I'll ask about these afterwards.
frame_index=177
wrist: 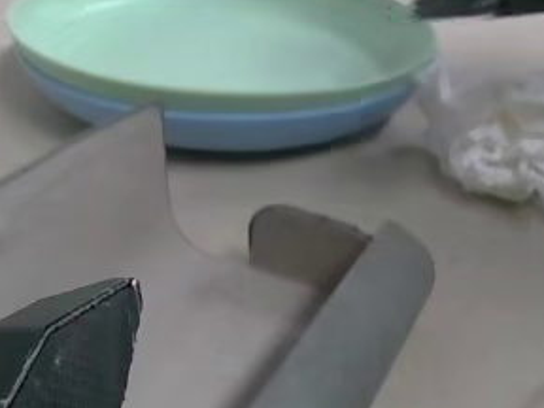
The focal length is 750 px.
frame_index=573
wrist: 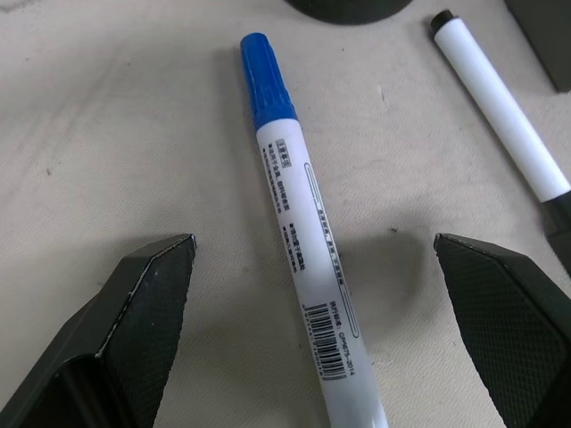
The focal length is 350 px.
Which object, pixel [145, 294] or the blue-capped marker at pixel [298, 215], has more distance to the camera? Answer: the blue-capped marker at pixel [298, 215]
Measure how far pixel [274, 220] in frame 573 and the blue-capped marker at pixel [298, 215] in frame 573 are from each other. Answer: 1.6 centimetres
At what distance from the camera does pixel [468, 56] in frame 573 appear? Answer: 11.2 centimetres
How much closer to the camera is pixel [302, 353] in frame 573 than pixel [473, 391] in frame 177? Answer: 9.7 centimetres
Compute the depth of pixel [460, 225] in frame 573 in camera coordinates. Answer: 11.1 centimetres
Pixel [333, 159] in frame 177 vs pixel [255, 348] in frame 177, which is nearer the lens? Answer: pixel [255, 348] in frame 177
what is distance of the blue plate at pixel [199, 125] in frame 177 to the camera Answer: 27.9 centimetres
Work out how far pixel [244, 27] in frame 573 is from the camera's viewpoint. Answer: 12.4 centimetres
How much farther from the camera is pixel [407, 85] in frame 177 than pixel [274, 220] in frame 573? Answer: 19.8 centimetres
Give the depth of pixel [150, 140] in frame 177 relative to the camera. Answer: 22.6 centimetres
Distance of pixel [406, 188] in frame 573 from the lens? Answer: 11.3 centimetres
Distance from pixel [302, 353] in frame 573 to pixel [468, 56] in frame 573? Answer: 10.5 centimetres
